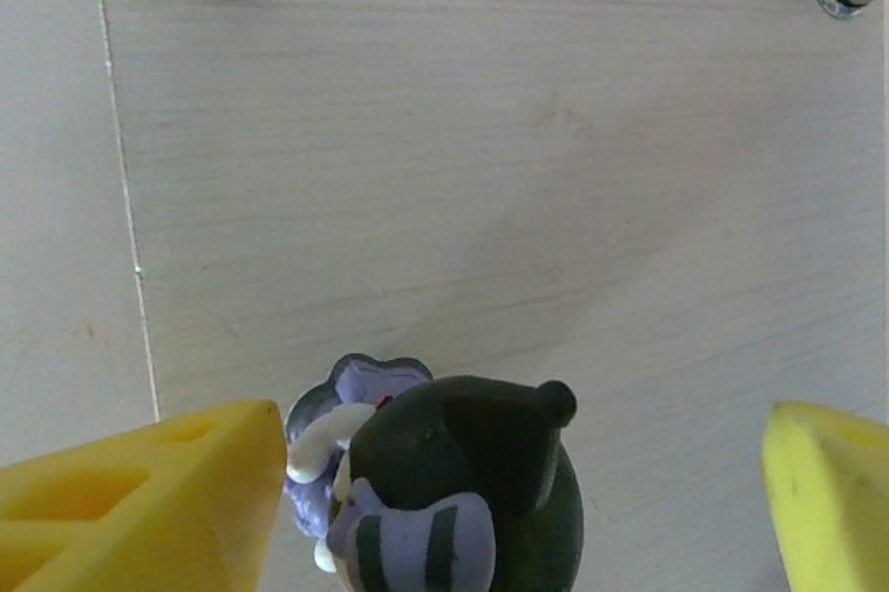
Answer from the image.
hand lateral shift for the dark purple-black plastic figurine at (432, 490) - 1.1 cm to the left
